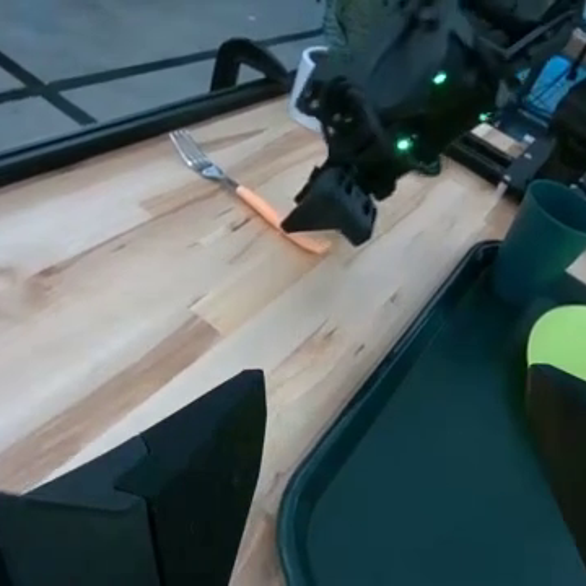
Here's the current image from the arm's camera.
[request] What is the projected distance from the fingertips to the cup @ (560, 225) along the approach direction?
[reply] Only counting the approach direction, the cup @ (560, 225) is forward of the fingertip plane by 14 in.
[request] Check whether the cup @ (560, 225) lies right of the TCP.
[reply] Yep
